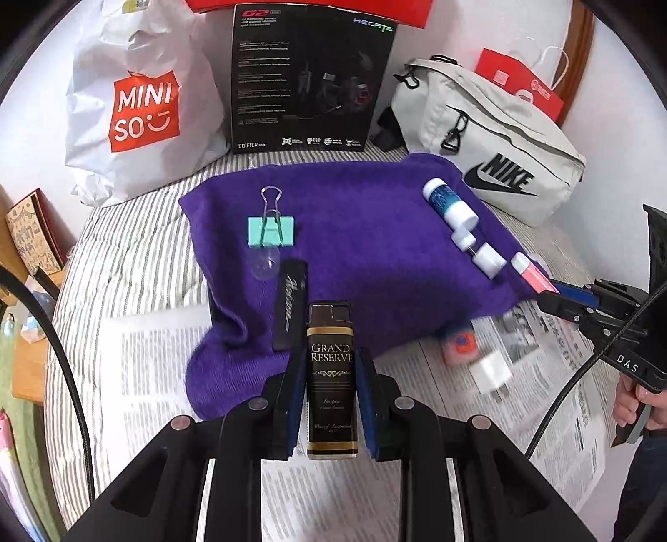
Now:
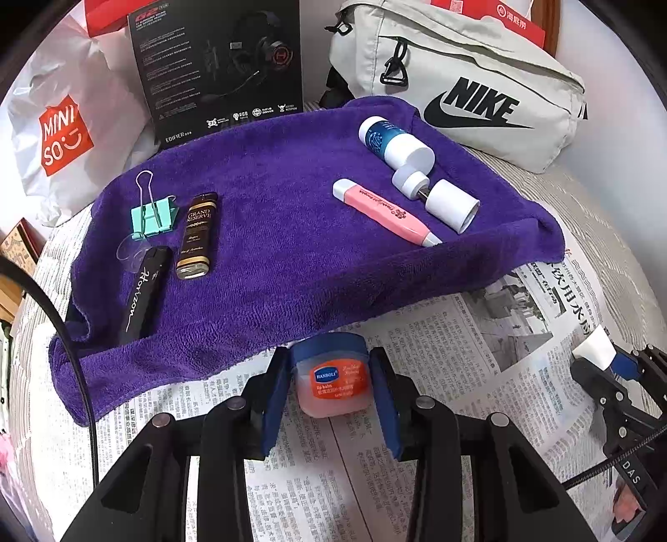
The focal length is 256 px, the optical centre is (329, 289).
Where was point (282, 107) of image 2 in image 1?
[349, 142]
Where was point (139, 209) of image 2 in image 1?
[259, 220]
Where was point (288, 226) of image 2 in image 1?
[392, 261]
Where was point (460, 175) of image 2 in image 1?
[490, 235]
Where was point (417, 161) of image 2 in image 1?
[469, 225]
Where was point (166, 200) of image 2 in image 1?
[290, 219]
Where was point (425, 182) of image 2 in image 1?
[473, 241]
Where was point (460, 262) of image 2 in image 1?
[498, 300]
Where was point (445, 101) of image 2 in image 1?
[482, 169]
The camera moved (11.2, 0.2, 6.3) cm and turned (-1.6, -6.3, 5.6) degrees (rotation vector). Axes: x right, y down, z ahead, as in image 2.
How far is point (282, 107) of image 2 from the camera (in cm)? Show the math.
Same point in image 1: (349, 142)
Lens distortion: too large to triangulate
Depth ≈ 28.2 cm
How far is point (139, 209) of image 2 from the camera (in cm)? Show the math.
Same point in image 1: (259, 220)
Lens distortion: too large to triangulate
Depth ≈ 16.1 cm
